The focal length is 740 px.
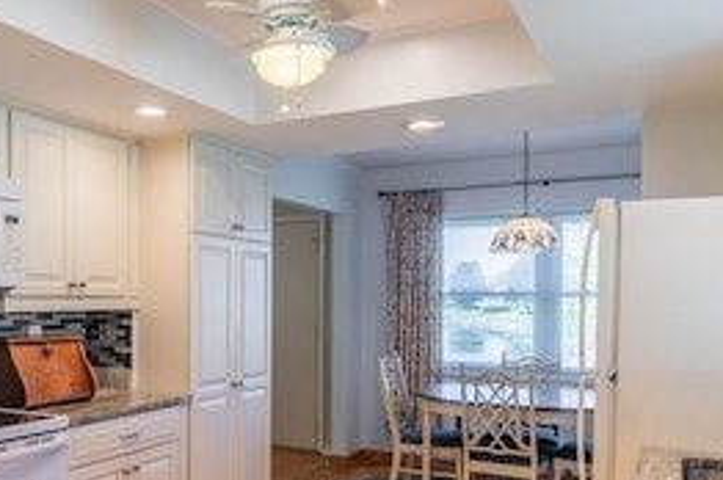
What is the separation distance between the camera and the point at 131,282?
344 cm

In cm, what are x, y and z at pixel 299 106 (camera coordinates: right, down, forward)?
(-30, -58, 333)

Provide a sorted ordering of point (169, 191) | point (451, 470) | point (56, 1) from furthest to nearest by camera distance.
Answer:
1. point (451, 470)
2. point (169, 191)
3. point (56, 1)

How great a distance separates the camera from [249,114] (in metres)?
3.39

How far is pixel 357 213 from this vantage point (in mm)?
6294

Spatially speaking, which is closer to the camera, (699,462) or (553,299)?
(699,462)

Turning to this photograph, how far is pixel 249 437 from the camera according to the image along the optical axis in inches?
151

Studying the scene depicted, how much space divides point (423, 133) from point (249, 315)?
1.27 m

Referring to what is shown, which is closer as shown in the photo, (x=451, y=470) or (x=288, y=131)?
(x=288, y=131)

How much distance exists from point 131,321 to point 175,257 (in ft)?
1.33

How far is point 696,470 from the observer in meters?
2.35

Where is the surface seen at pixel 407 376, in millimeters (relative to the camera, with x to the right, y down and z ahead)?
(300, 1089, 5999)

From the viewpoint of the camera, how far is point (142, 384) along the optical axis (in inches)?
136

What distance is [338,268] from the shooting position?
19.8ft

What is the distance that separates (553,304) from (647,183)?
2639mm

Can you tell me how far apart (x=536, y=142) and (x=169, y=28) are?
10.9ft

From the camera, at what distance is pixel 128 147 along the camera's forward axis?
3489mm

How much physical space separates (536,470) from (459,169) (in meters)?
2.66

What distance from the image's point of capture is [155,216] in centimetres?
350

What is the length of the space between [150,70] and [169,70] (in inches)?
5.1

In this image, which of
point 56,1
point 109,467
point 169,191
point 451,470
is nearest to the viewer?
point 56,1

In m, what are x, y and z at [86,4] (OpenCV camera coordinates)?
(-0.93, -0.79, 2.41)

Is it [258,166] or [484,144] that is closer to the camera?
[258,166]
